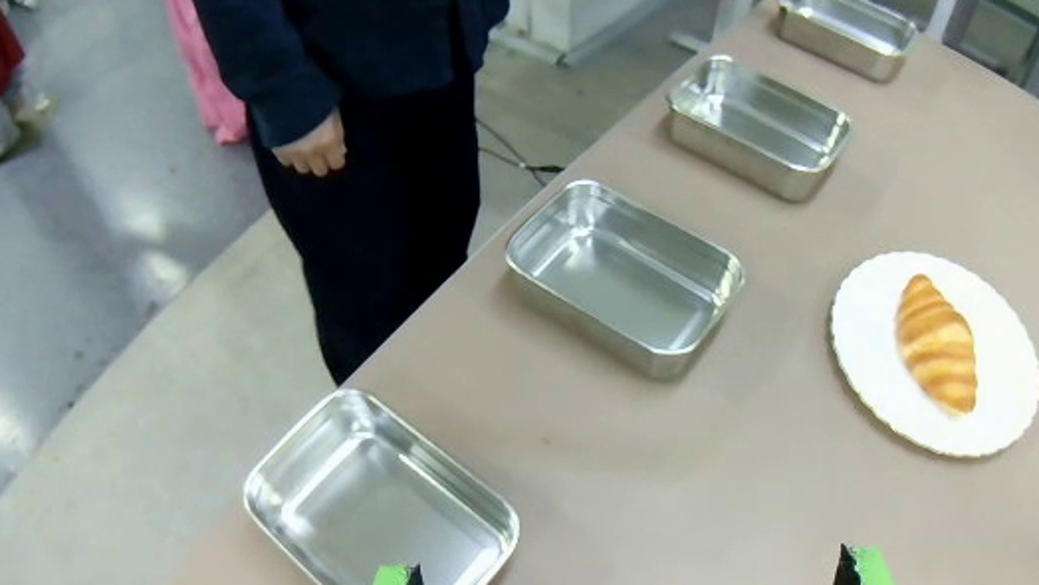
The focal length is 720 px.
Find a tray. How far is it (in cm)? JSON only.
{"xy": [357, 494], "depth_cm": 52.8}
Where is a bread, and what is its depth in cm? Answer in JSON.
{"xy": [934, 336], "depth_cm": 59.0}
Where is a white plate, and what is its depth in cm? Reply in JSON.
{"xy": [865, 310], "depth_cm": 62.8}
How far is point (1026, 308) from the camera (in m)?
0.655
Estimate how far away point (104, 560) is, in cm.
140.1
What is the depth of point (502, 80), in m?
2.181
